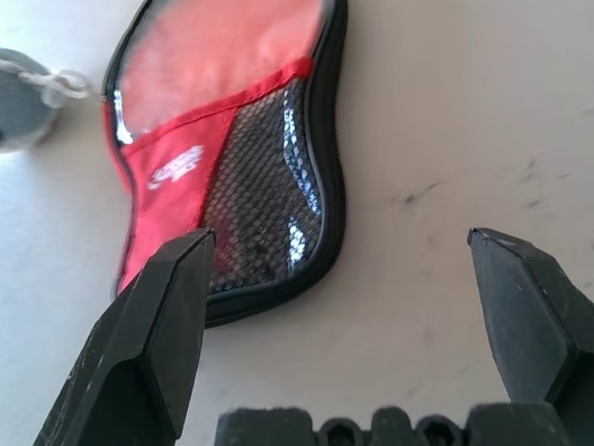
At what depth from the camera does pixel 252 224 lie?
0.206 m

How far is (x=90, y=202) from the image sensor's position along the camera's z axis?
286mm

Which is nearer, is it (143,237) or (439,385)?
(439,385)

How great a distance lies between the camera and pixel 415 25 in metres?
0.240

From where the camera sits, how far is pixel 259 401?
0.177 meters

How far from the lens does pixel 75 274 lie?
260mm

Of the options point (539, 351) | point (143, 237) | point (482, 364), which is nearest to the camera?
point (539, 351)

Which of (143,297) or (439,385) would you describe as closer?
(143,297)

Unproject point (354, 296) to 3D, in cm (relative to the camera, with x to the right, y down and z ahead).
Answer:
(2.4, 3.0, 18.2)

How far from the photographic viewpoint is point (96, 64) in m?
0.376

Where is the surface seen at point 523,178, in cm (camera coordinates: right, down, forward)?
(9.1, -1.8, 17.5)

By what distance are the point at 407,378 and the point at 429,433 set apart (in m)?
0.102

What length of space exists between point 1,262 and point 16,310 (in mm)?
48

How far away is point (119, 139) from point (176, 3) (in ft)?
0.432

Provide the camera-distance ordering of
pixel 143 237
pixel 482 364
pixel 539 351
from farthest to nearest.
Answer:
pixel 143 237 > pixel 482 364 > pixel 539 351

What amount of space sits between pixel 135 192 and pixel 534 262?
0.205 m

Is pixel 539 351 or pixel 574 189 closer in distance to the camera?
pixel 539 351

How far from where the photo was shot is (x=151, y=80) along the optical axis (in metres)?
0.295

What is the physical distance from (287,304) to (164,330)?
110mm

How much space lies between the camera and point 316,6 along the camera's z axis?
0.262m

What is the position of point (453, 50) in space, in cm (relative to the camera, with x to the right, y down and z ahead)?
(8.0, -8.8, 22.1)

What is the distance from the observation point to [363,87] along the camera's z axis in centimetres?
23.5

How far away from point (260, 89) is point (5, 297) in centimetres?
20.7
